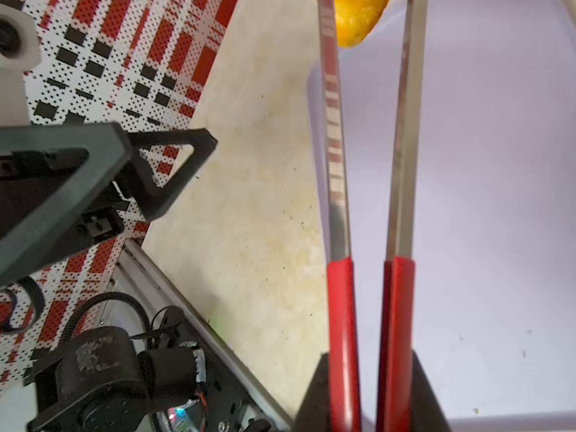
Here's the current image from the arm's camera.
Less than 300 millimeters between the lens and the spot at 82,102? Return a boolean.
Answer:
false
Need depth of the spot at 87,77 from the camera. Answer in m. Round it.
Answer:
0.59 meters
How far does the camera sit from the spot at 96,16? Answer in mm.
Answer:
567 millimeters
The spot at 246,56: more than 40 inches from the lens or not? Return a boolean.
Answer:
false
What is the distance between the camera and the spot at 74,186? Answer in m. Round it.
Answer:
0.18 meters
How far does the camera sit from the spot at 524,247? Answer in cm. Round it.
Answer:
22 centimeters
